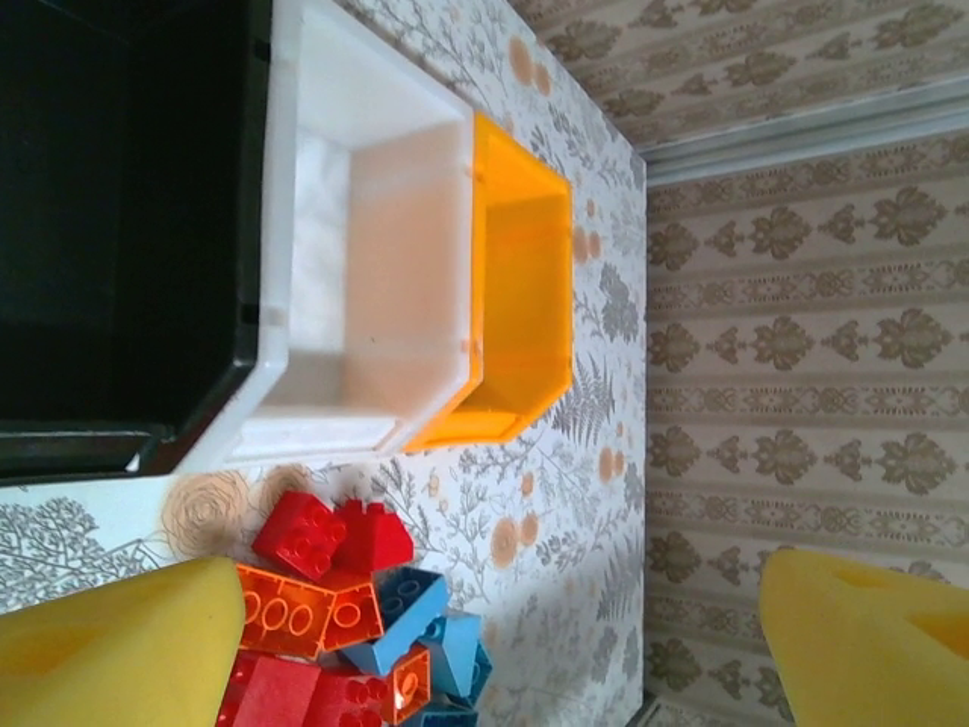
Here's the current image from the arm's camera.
the black container @ 132,102 vertical alignment error from the gripper's centerline, hand camera - up: 2.5 in
claw tip to the white container @ 365,306 distance - 9.5 in
gripper lateral delta to the black container @ 132,102 - left: 5.5 in
